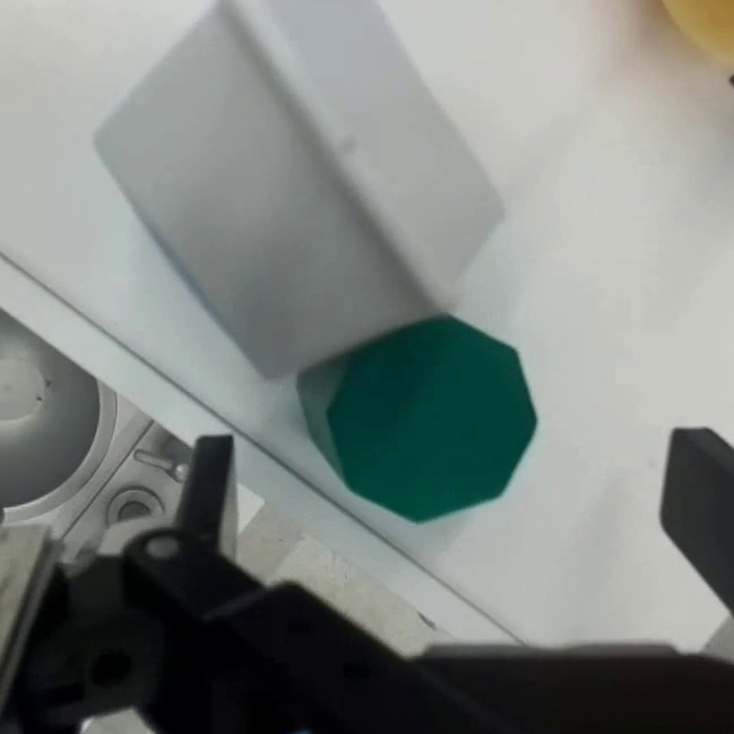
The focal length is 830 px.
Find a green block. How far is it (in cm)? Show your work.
Position in the image: (415, 405)
Opposite edges: (324, 455), (527, 386)
Size in the image = √((527 − 324)² + (455 − 386)²) = 214 px
Actual size ≈ 4.0 cm
Depth = focal length × actual size ÷ size in the image = 830 × 4.0 ÷ 214 = 15.5 cm
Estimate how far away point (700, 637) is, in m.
0.214
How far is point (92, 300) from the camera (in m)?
0.182
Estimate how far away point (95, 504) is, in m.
0.563
